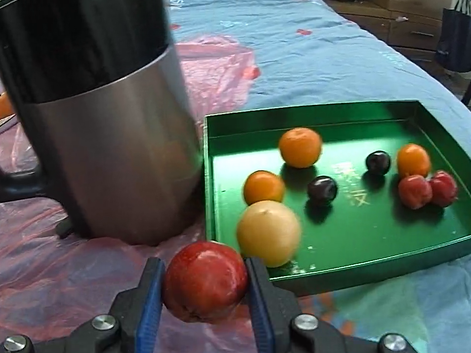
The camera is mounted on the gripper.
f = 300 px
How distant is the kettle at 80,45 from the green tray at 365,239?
26.0 cm

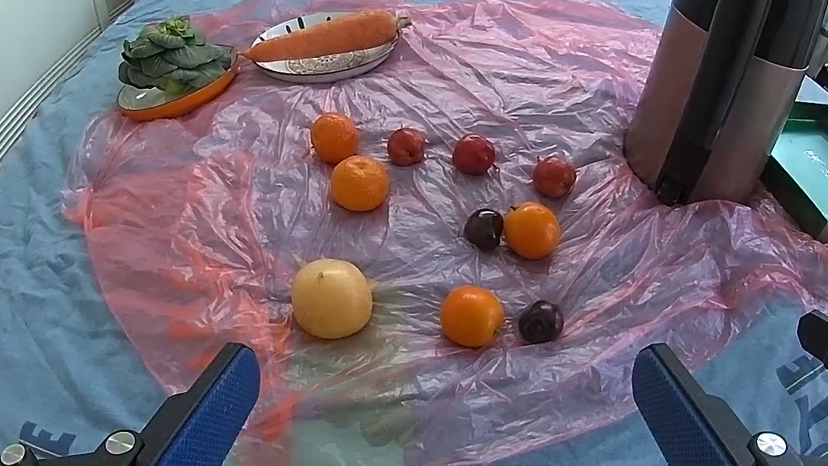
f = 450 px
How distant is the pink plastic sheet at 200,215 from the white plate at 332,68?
26.4 cm

